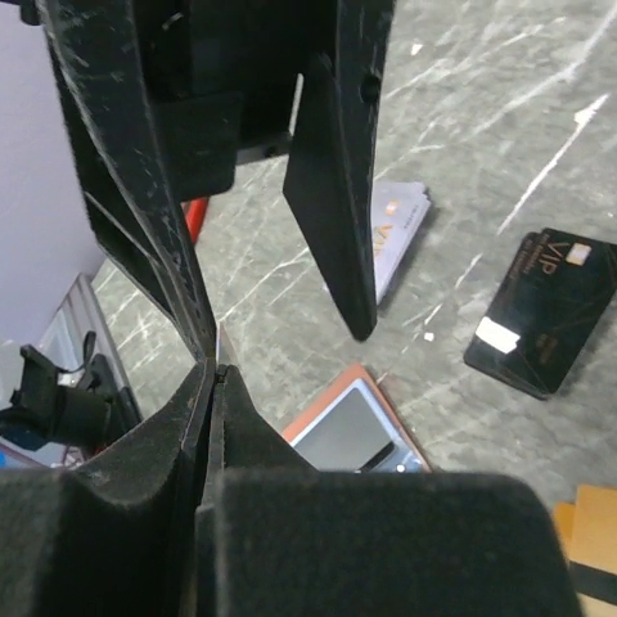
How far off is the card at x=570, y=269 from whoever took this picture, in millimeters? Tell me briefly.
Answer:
The distance between the lens and the card at x=570, y=269 is 302 mm.
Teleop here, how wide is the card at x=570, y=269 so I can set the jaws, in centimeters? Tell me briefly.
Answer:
Edge to edge, the card at x=570, y=269 spans 5.5 cm.
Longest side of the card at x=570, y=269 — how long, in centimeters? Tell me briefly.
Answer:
A ruler laid along the card at x=570, y=269 would read about 8.9 cm.
